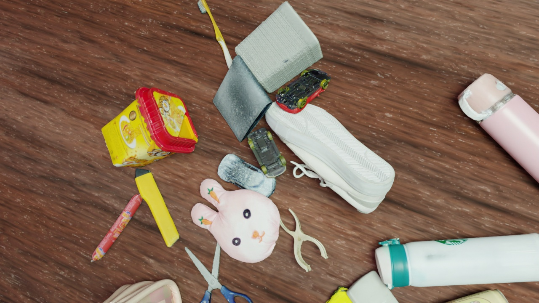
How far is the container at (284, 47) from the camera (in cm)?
64.5
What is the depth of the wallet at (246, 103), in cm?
64.4
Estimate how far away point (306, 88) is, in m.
0.626
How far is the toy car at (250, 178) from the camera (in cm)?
65.5
